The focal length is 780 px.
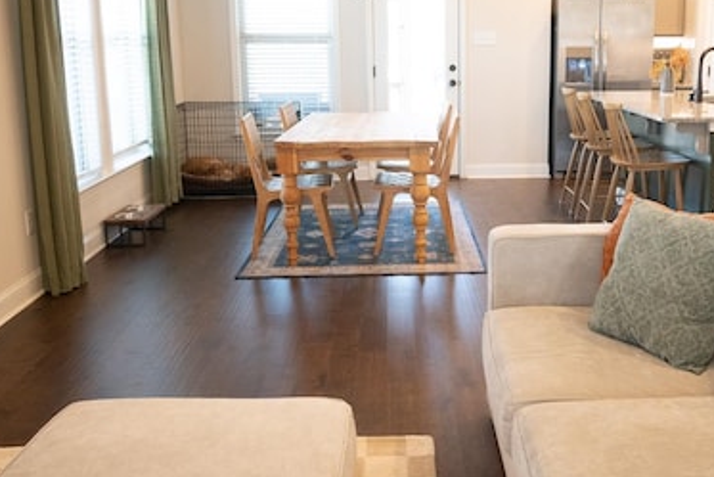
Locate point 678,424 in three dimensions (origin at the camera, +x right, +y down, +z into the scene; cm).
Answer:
(74, 43, 175)

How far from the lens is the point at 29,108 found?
13.5 feet

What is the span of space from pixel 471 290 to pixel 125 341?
1722 millimetres

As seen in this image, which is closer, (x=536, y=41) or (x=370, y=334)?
(x=370, y=334)

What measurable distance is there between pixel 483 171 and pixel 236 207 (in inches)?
94.4

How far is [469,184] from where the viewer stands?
23.2 ft

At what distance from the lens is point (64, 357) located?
3578 millimetres

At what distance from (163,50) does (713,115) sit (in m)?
4.12

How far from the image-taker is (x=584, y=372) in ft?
6.76

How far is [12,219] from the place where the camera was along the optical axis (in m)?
4.16

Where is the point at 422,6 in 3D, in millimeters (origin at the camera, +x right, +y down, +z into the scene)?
(596, -2123, 7030)

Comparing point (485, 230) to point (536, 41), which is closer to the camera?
point (485, 230)

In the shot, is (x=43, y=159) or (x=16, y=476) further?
(x=43, y=159)

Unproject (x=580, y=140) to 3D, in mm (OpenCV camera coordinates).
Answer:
(1711, -744, 5796)

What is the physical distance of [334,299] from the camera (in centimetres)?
415

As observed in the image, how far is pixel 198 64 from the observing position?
7180mm

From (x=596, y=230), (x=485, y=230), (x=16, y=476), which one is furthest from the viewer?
(x=485, y=230)

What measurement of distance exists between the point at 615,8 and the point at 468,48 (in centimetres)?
140

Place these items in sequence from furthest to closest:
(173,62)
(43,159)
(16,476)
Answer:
(173,62), (43,159), (16,476)

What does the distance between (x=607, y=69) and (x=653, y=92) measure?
3.17 feet

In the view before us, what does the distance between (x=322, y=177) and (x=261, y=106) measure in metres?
2.40

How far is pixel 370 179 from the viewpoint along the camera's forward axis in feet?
24.3

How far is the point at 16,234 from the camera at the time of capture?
420cm
